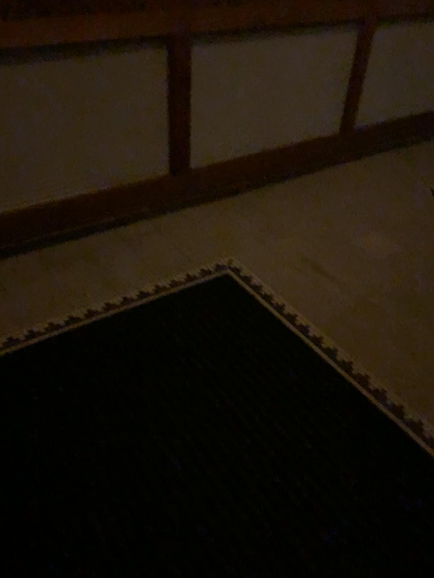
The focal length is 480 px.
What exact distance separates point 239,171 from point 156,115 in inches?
27.0

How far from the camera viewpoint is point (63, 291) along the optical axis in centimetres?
206

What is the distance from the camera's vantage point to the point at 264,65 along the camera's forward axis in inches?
102

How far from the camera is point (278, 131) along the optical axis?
291 cm

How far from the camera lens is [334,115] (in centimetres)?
309

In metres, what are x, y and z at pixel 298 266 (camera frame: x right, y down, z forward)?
(0.39, -0.08, 2.28)

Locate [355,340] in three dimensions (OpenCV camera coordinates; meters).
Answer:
(0.55, 0.23, 1.91)

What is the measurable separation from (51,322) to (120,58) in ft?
3.89

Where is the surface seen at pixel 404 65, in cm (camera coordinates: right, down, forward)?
(129, -148, 328)

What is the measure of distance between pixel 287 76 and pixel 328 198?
2.39ft

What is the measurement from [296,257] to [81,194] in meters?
1.10

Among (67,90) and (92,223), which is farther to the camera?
(92,223)

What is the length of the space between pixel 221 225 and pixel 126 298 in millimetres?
755

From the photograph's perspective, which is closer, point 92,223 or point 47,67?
point 47,67

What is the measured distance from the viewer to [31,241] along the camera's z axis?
91.4 inches

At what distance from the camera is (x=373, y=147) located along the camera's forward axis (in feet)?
11.1

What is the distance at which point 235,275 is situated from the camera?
2207 millimetres

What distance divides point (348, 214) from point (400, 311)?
0.84m

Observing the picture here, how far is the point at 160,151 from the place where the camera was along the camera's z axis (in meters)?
2.49

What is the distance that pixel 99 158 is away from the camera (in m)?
2.32
